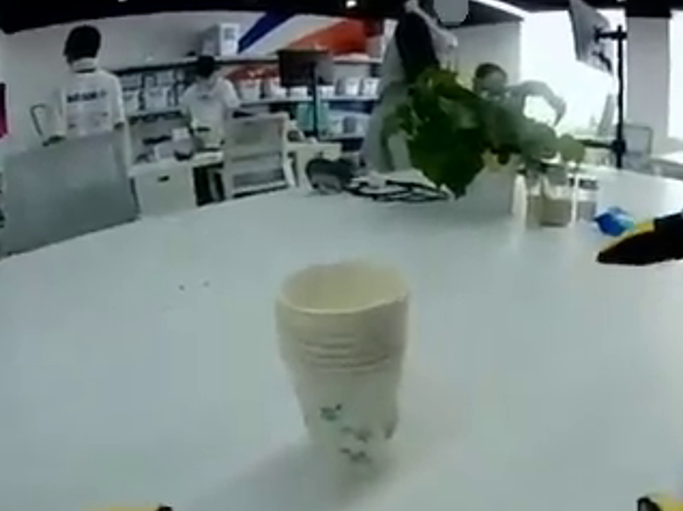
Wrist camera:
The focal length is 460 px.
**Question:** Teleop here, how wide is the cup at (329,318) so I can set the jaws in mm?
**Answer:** 62

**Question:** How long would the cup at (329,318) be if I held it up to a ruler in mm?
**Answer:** 116

